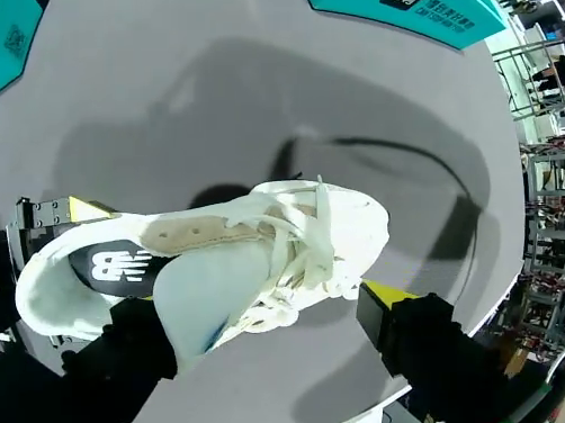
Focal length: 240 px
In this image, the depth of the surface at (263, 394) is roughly 229 millimetres.
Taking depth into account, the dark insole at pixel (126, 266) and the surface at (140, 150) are 104 millimetres apart.
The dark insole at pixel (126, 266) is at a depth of 149 millimetres.
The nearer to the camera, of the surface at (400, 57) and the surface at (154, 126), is the surface at (154, 126).
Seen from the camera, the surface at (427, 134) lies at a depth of 272 millimetres.
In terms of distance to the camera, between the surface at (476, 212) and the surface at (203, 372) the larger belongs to the surface at (476, 212).
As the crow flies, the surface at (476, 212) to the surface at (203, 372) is 474 millimetres.
